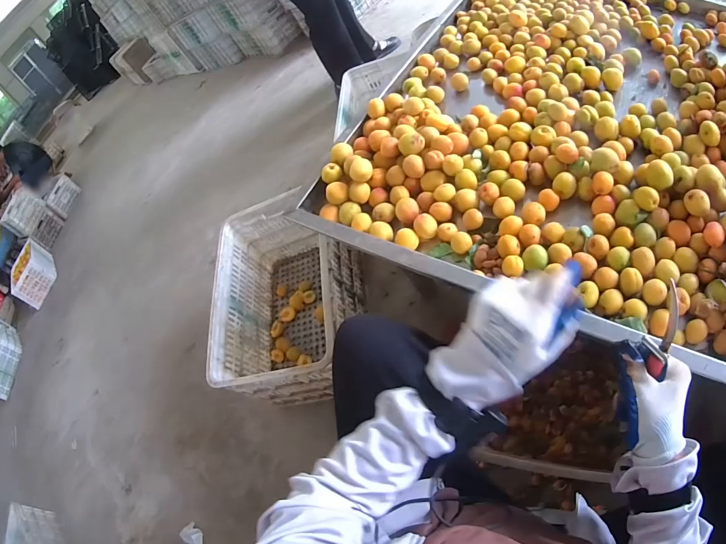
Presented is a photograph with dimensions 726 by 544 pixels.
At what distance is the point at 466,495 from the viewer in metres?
0.45

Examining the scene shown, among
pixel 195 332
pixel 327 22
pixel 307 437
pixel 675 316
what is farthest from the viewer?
pixel 195 332

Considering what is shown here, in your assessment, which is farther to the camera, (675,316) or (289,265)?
(289,265)

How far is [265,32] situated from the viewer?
197.5 centimetres

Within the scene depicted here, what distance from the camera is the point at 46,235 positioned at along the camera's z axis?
7.508 ft

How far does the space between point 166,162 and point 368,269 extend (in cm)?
161.5

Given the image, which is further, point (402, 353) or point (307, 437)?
point (307, 437)

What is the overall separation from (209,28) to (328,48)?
1421mm

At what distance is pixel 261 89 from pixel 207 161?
54.1 cm

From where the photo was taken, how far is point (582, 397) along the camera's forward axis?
686 mm

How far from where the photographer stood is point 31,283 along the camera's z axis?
1.90 m

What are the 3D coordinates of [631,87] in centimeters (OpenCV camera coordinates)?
(55.7, -37.3, 60.0)

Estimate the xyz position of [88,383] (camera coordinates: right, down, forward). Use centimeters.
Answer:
(-128.5, 54.8, 144.8)

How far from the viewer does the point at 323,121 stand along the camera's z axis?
1692mm

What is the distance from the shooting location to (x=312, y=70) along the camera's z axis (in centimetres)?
185.7

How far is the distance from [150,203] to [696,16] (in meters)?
2.46

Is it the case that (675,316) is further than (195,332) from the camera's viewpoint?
No

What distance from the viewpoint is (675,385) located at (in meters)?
0.28

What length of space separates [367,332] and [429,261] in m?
0.16

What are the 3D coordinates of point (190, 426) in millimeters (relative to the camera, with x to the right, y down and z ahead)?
(-576, 522, 1141)

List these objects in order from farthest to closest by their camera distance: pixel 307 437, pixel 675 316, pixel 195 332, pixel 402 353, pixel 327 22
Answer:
pixel 195 332, pixel 327 22, pixel 307 437, pixel 402 353, pixel 675 316

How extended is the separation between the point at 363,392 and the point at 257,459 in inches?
27.07

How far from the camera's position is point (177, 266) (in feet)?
5.09
